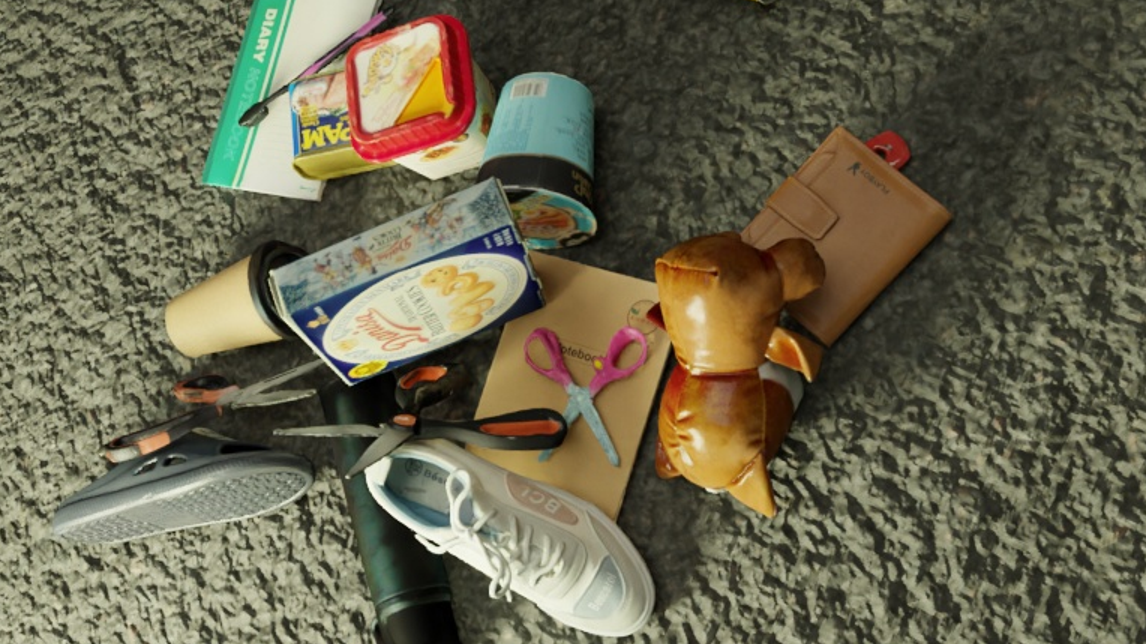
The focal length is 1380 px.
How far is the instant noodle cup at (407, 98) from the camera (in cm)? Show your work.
Edge pixels: (433, 15), (433, 179)
Real size across the view ≈ 14.1 cm
Size in pixels = 179 − 15 = 164 px
Distance = focal length × real size / size in pixels = 1380 × 14.1 / 164 = 118.6 cm
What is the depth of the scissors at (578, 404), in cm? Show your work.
Edge pixels: (617, 330), (616, 466)
Real size across the view ≈ 10.8 cm
Size in pixels = √((617 − 616)² + (466 − 330)²) = 136 px
Distance = focal length × real size / size in pixels = 1380 × 10.8 / 136 = 109.6 cm
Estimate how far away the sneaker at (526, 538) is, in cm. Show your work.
Edge pixels: (362, 472), (655, 598)
Real size across the view ≈ 23.9 cm
Size in pixels = √((655 − 362)² + (598 − 472)²) = 319 px
Distance = focal length × real size / size in pixels = 1380 × 23.9 / 319 = 103.4 cm
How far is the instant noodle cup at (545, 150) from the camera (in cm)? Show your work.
Edge pixels: (534, 71), (539, 249)
Real size across the view ≈ 14.7 cm
Size in pixels = √((539 − 534)² + (249 − 71)²) = 178 px
Distance = focal length × real size / size in pixels = 1380 × 14.7 / 178 = 114.0 cm
